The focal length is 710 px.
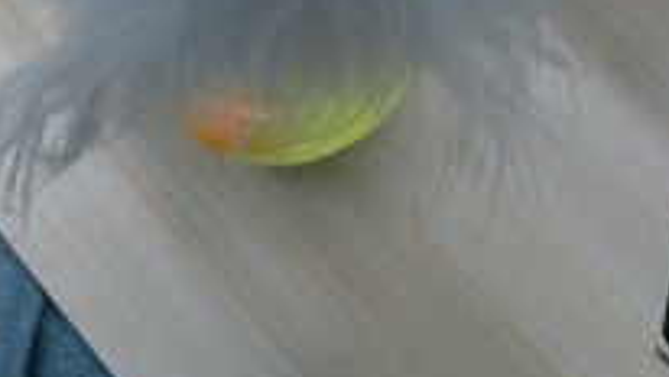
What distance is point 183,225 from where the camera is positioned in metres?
0.231

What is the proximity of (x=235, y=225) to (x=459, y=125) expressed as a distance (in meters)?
0.079

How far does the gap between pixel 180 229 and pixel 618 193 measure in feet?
0.457

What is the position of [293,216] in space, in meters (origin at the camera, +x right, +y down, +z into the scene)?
(-0.014, 0.009, 0.230)

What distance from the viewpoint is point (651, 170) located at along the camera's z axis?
9.04 inches

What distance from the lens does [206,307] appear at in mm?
228

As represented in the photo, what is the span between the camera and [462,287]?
0.747 ft

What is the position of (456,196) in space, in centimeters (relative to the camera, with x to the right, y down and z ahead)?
(3.8, 0.2, 23.0)

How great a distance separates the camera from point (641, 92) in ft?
0.760

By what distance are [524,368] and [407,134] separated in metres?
0.081

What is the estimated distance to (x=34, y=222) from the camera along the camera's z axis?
0.231m

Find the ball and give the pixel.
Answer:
(313, 118)

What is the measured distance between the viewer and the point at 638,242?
0.748 ft

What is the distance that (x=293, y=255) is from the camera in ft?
0.752

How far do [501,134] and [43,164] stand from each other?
0.152 meters
